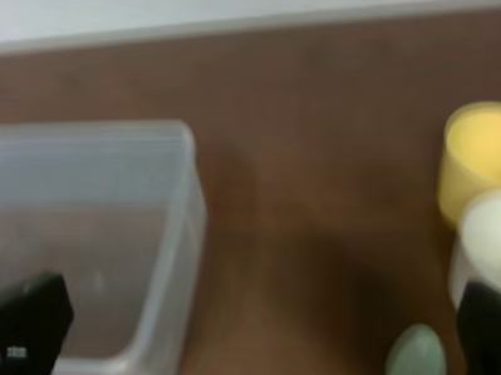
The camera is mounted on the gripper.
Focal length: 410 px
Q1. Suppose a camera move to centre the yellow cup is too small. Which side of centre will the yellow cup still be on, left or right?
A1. Right.

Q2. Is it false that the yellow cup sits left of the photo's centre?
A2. Yes.

